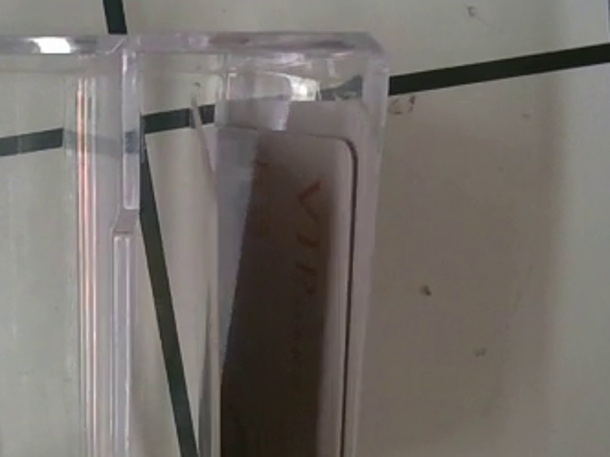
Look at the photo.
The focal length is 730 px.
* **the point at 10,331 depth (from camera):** 15.5 cm
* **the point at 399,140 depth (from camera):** 15.6 cm
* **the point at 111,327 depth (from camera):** 15.7 cm
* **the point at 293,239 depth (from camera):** 9.8 cm
